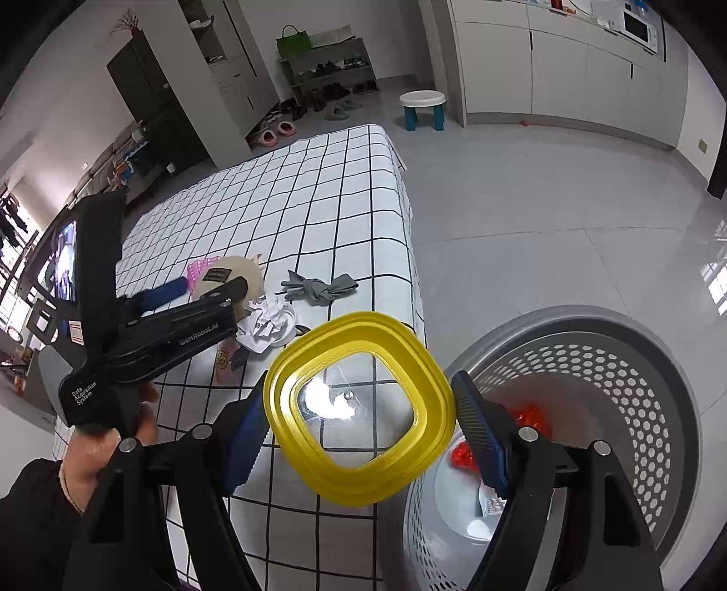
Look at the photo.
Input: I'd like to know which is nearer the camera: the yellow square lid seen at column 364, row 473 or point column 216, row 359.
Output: The yellow square lid seen at column 364, row 473
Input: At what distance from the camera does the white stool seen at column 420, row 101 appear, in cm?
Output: 114 cm
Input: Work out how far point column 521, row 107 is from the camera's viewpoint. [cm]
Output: 108 cm
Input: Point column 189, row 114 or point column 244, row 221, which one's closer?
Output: Point column 244, row 221
